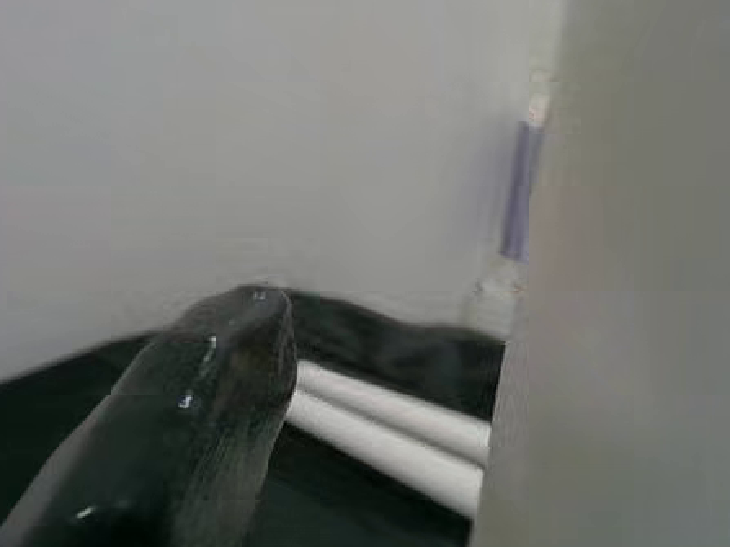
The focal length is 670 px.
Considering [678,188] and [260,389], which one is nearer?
[678,188]

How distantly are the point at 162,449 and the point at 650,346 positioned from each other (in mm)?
46

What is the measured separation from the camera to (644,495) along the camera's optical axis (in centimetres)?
6.3

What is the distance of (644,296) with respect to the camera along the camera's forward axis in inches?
2.36

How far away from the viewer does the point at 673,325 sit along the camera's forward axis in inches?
2.31

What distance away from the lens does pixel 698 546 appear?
6.2 centimetres

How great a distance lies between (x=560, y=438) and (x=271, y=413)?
0.041 meters

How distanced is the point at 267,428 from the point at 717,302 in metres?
0.059

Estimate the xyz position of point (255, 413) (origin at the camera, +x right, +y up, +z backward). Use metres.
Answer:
(-0.013, -0.017, -0.084)

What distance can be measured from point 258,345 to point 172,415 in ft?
0.060

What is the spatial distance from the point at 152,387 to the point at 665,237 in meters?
0.052

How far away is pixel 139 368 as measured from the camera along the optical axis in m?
0.075

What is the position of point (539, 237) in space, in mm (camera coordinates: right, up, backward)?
(19, 4, -70)

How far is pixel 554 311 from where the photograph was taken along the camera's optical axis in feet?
0.221

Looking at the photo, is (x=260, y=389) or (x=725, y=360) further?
(x=260, y=389)

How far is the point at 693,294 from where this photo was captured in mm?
57

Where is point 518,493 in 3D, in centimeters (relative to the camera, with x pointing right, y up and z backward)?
(1.7, -2.5, -7.4)

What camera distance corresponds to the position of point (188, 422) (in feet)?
0.218

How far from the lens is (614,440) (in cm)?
6.3
